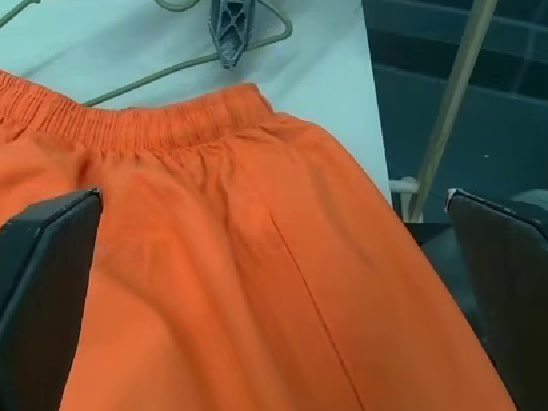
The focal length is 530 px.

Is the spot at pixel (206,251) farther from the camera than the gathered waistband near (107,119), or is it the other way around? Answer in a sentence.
The gathered waistband near (107,119) is deeper.

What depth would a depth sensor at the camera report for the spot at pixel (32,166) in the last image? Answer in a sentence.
It's 28.4 cm away.

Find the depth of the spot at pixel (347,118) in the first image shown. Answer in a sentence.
The camera is 33.7 cm from the spot at pixel (347,118) in the first image shown.

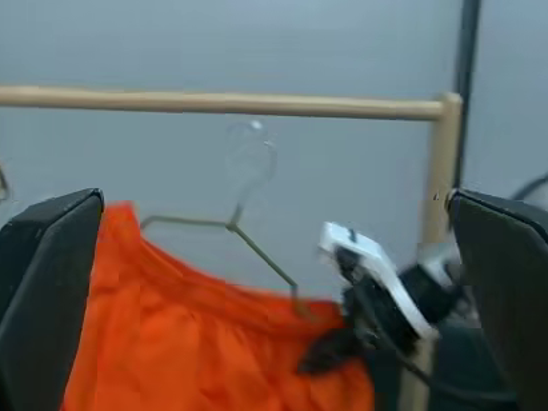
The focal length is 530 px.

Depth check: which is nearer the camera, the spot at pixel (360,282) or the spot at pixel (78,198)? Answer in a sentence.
That would be the spot at pixel (78,198).

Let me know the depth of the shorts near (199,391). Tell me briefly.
Close to 50.1 cm.

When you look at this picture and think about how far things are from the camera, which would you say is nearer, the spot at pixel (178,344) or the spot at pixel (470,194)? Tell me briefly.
Looks like the spot at pixel (470,194).

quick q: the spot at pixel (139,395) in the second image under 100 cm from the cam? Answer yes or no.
Yes.

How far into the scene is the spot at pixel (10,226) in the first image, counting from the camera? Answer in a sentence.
The camera is 7.7 cm from the spot at pixel (10,226) in the first image.

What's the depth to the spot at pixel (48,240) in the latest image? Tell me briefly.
Approximately 7.4 cm.

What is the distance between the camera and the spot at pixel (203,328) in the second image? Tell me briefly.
Looks like 54.2 cm.

